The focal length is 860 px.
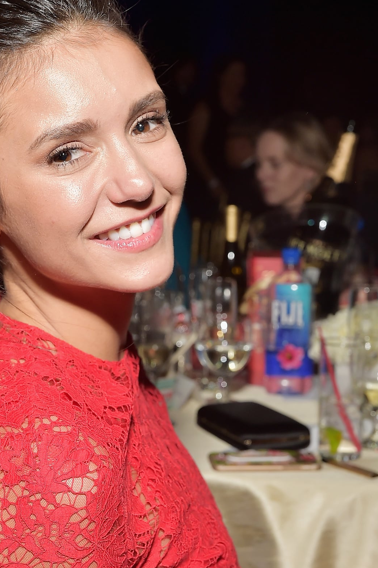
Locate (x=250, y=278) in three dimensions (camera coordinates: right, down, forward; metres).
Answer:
(0.16, -0.01, 2.19)

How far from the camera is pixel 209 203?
502 centimetres

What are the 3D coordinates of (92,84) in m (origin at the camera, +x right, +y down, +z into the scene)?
(-0.10, -0.20, 0.90)

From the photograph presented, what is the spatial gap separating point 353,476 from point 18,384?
80 cm

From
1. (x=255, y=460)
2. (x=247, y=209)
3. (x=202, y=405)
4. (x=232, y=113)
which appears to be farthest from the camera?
(x=232, y=113)

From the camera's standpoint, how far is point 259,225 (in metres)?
2.85

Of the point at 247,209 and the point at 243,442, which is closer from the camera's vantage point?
the point at 243,442

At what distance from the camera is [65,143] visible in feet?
2.92

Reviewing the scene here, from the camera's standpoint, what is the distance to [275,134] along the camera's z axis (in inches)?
139

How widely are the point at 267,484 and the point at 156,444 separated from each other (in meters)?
0.48

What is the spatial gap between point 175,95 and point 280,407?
2.26 ft

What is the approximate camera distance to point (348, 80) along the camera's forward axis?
26.0 feet

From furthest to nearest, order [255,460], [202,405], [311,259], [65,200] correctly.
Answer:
1. [311,259]
2. [202,405]
3. [255,460]
4. [65,200]

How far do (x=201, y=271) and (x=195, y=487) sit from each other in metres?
1.45

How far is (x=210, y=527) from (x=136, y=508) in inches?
5.7

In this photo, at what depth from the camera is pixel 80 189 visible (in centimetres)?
89

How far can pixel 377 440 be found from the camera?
1.61 metres

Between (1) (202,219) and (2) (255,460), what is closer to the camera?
(2) (255,460)

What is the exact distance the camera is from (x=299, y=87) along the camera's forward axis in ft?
27.1

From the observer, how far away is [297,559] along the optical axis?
142 centimetres

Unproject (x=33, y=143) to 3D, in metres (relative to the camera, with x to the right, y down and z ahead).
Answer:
(-0.16, -0.14, 0.88)

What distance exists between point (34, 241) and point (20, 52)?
0.20 meters
